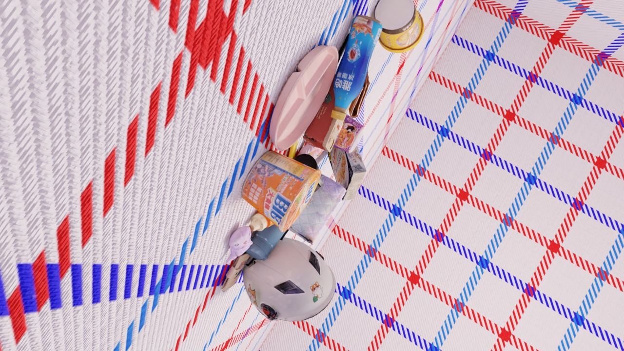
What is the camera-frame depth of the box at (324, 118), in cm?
104.1
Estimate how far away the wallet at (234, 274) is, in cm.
117.4
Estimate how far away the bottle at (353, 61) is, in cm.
95.7
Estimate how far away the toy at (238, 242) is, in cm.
102.3
